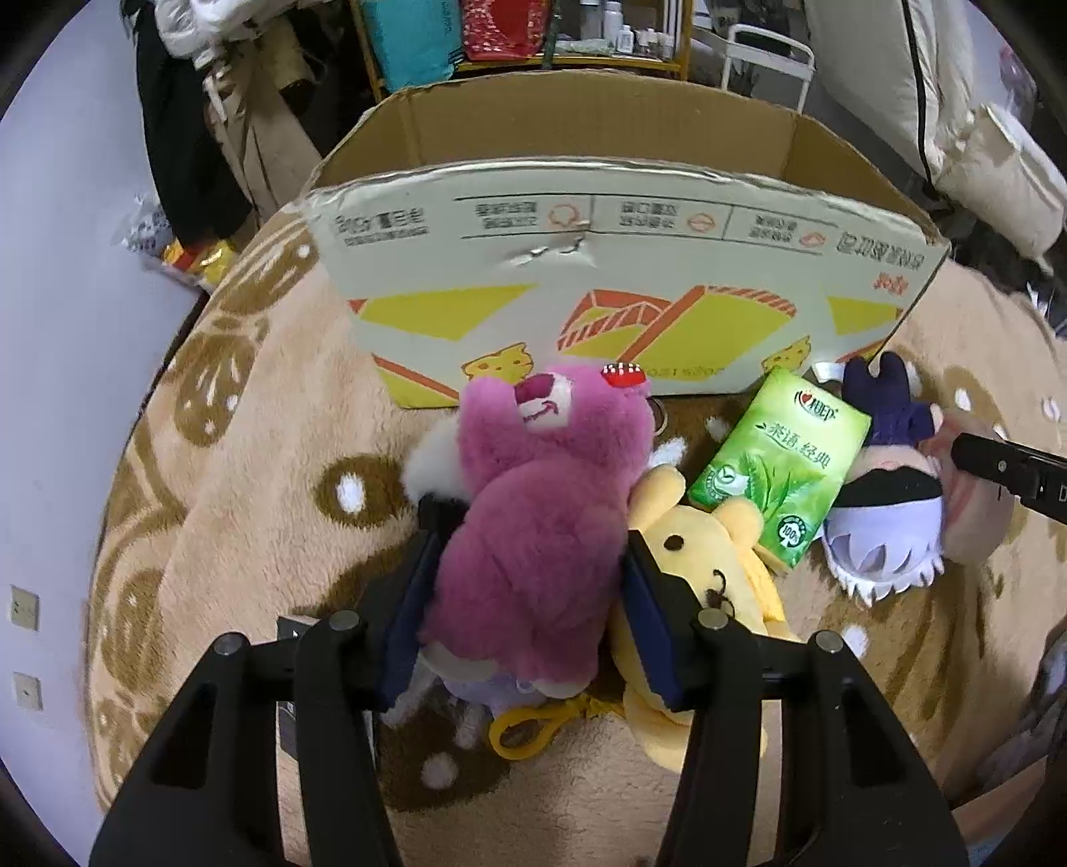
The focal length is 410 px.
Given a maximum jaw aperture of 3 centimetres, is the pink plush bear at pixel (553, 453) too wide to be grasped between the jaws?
Yes.
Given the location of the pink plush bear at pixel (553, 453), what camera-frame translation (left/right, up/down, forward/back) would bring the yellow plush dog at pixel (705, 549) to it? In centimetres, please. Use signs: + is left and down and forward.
[+5.1, -3.2, -0.3]
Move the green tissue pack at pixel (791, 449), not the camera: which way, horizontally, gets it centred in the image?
left
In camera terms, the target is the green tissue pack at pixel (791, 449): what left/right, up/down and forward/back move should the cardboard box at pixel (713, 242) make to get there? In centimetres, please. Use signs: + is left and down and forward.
[-4.6, +6.5, +3.0]
